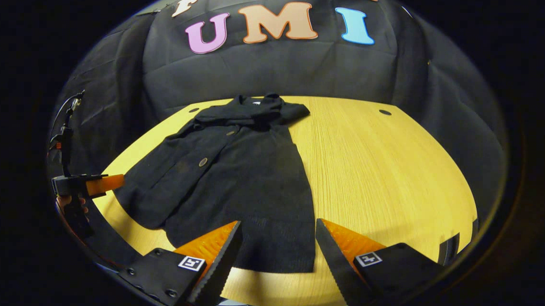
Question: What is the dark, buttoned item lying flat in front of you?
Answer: A piece of clothing, like a coat.

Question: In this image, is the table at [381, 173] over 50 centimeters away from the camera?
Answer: no

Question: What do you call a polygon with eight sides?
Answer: An octagon.

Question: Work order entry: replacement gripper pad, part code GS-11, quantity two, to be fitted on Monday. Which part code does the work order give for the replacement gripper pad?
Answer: The part code is GS-11.

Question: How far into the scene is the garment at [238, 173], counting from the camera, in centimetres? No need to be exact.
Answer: ~24 centimeters

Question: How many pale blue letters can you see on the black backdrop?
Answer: There is one pale blue letter.

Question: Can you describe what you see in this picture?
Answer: A dark garment is spread out on a light wooden table in front of black padded fabric with colourful letters on it, with gripper fingers in the foreground.

